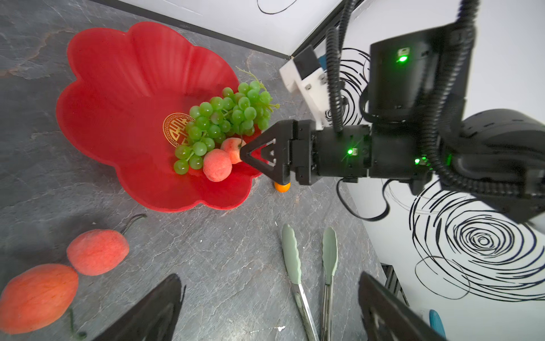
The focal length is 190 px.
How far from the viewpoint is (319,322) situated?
1.156 feet

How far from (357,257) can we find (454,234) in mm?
266

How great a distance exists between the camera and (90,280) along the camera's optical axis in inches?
7.19

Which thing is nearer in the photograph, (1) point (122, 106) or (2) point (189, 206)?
(2) point (189, 206)

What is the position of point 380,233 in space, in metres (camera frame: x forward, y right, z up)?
(0.627, 0.361, -0.187)

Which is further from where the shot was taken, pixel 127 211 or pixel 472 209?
pixel 472 209

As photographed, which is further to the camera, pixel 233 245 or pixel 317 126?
pixel 233 245

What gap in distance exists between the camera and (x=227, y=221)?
0.966 ft

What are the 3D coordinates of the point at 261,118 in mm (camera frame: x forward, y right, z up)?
(319, -16, 85)

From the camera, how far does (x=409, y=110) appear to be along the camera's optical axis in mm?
164

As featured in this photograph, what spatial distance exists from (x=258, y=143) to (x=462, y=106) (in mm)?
186

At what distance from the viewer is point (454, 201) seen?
0.490m

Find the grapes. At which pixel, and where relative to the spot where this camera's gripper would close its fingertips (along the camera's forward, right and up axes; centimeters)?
(224, 118), offset (20.2, -7.1, 13.0)

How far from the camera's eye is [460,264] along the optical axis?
0.511 m

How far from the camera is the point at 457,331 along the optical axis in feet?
1.799

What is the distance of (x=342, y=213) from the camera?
526mm

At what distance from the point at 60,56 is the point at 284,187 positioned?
0.347 m

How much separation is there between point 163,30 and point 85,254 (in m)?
0.272
